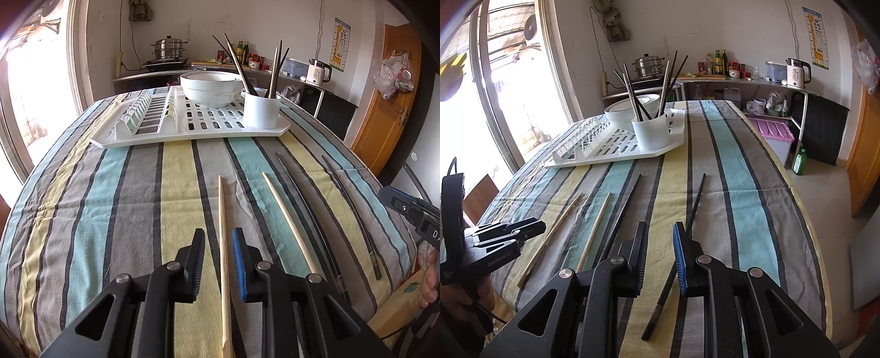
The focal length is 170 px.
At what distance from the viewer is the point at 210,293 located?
11.6cm

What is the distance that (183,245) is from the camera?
0.472 ft

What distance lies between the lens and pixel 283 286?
61 millimetres

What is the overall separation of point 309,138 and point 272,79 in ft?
0.49

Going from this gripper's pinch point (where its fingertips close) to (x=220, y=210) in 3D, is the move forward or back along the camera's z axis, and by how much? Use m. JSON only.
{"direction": "forward", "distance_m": 0.040}

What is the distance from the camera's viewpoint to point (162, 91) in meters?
0.48

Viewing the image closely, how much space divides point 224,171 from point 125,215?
0.13 m

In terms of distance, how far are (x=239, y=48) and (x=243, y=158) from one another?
1.57 metres

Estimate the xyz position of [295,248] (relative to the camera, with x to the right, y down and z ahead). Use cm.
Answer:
(7.7, 5.8, 14.7)

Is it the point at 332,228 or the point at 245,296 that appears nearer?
the point at 245,296

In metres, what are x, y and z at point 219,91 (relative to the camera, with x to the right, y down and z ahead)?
(0.005, -0.202, 0.307)

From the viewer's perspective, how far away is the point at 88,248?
126 millimetres

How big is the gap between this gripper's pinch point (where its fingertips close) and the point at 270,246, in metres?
0.06

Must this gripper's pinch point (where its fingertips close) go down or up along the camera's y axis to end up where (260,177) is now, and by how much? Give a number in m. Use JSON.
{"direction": "up", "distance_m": 0.051}

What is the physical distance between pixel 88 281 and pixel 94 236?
0.161ft

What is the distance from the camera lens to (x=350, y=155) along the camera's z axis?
295mm

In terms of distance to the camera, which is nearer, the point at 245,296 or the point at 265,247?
the point at 245,296

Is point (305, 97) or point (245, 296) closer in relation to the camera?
point (245, 296)

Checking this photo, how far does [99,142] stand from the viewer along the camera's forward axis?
0.23 m

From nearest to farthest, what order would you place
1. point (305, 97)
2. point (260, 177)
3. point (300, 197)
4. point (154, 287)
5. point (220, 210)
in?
point (154, 287), point (220, 210), point (300, 197), point (260, 177), point (305, 97)

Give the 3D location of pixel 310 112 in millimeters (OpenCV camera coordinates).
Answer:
(920, -757, 1375)

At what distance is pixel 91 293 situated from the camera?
97mm

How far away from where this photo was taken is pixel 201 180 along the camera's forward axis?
0.20 m

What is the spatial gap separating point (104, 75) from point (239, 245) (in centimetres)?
142.9

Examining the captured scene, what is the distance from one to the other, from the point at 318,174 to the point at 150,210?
24.2cm

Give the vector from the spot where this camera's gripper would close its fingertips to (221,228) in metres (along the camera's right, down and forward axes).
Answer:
(0.004, 0.002, 0.027)

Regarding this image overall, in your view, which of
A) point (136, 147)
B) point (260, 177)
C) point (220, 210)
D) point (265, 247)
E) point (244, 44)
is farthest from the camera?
point (244, 44)
